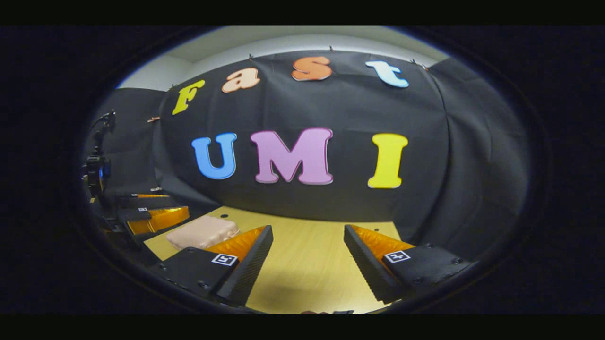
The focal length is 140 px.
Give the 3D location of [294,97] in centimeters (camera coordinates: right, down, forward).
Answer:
(-3.8, -41.5, 51.7)

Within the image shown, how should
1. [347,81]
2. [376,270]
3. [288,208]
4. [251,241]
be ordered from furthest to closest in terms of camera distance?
1. [288,208]
2. [347,81]
3. [251,241]
4. [376,270]

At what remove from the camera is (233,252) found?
0.087m

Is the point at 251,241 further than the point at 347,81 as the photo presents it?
No

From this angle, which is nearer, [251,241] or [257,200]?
[251,241]

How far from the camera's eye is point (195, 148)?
664mm

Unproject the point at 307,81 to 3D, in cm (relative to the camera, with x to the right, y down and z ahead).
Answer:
(2.2, -50.6, 47.6)

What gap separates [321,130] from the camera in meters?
0.550

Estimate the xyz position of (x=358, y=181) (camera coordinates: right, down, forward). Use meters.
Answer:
(0.248, 0.001, 0.607)

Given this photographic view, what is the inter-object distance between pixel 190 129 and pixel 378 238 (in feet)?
3.328

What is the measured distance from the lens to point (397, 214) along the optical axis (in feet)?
2.056

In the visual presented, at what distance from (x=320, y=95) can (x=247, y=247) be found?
63.2 centimetres

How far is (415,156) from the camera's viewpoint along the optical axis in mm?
493

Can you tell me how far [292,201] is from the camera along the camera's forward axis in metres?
0.721

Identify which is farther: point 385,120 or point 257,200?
point 257,200

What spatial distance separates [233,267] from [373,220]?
0.767 m

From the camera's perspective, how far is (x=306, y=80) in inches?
18.75

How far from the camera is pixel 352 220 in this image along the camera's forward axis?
2.304 feet

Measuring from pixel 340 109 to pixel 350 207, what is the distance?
514mm

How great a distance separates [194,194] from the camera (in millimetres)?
782

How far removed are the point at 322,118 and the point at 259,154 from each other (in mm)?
339

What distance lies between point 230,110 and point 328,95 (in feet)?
1.660

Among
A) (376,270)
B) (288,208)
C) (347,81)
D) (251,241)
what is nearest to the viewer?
(376,270)
